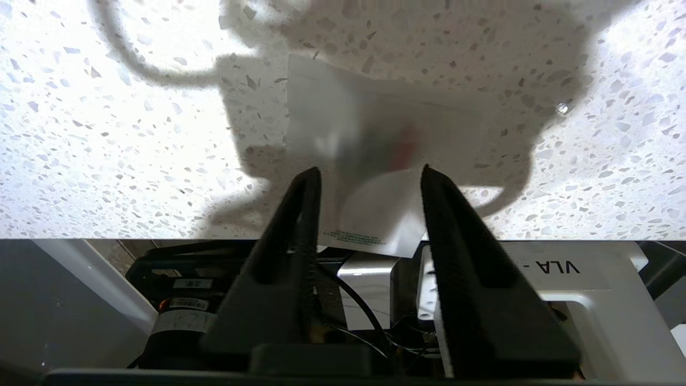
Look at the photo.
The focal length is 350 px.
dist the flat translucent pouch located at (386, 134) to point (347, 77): 0.027 m
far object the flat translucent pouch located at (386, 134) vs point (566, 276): point (566, 276)
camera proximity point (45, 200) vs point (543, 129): point (543, 129)
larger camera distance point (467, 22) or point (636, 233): point (636, 233)
